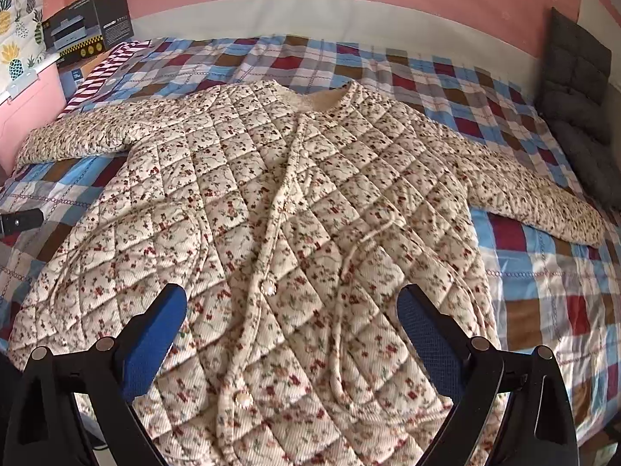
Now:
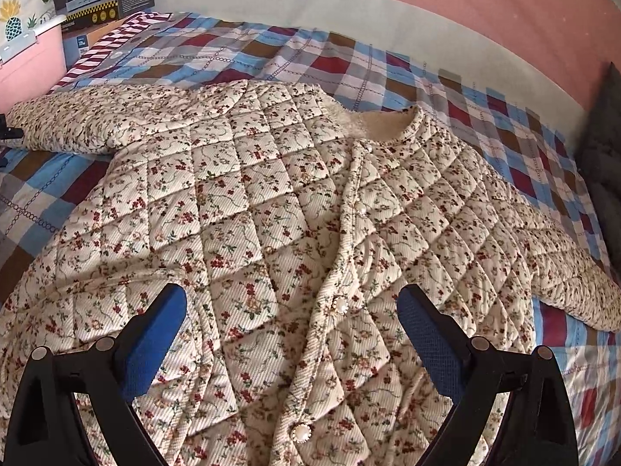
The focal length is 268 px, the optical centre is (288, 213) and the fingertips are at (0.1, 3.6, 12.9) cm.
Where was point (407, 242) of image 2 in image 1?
[339, 169]
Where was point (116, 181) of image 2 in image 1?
[137, 160]
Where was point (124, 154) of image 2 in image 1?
[139, 145]
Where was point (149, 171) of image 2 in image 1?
[159, 151]
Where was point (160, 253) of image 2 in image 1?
[172, 194]
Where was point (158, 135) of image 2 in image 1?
[161, 129]
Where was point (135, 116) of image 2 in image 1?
[142, 120]
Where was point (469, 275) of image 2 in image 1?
[394, 185]
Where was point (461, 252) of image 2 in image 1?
[387, 171]
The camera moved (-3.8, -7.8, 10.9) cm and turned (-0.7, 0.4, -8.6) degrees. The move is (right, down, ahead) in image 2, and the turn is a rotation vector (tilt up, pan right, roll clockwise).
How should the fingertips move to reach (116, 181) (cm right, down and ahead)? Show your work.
Same point in image 1: (137, 160)
Lens distortion: too large to triangulate
Depth ≈ 20.9 cm
Right of the camera ≈ -15.9 cm
Down from the camera ≈ -3.0 cm
From the fingertips = (right, down, depth) - fingertips = (-15.9, -3.0, 20.9) - (0.1, 3.6, 12.9) = (-16.0, -6.6, 8.0) cm
Between the fingers? no
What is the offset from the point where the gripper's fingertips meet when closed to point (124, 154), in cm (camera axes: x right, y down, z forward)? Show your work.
Same point in image 1: (139, 145)
Lens distortion: too large to triangulate
Depth ≈ 23.5 cm
Right of the camera ≈ -17.0 cm
Down from the camera ≈ -6.1 cm
From the fingertips = (right, down, depth) - fingertips = (-17.0, -6.1, 23.5) - (0.1, 3.6, 12.9) = (-17.1, -9.7, 10.6) cm
Between the fingers? no
